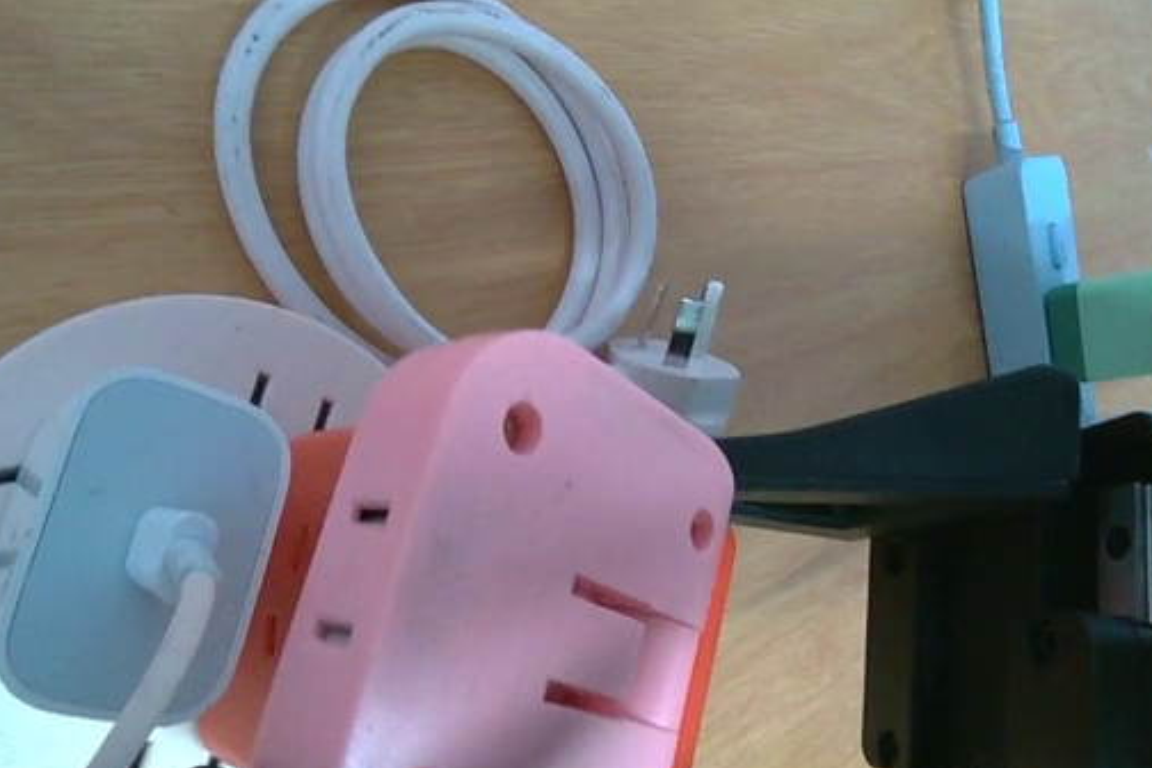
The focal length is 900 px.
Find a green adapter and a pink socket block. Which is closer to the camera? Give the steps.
Green adapter: at (1116, 328), depth ≈ 35.2 cm
Pink socket block: at (467, 744), depth ≈ 9.4 cm
Compare the depths: 9.4 < 35.2
Closer: pink socket block
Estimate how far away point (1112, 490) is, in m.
0.15
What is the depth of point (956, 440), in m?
0.14
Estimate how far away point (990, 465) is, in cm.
13.9
